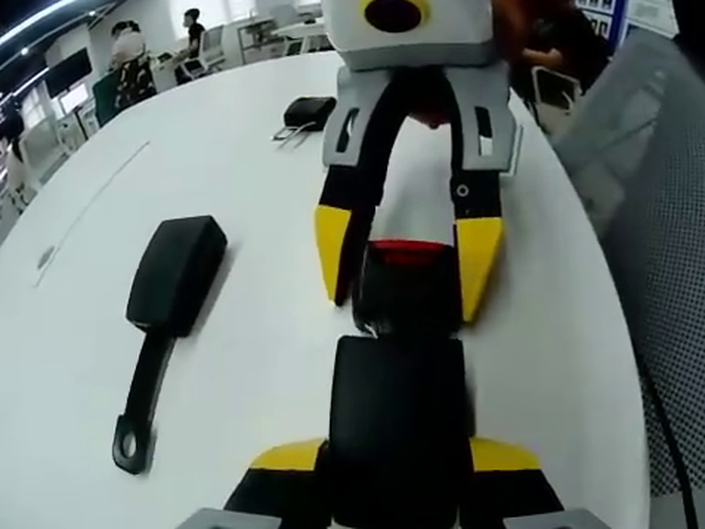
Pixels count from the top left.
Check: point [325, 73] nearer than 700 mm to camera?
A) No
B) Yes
B
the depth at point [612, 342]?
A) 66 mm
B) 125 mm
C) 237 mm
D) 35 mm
B
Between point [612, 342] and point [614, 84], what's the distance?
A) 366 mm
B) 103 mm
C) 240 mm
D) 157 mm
C
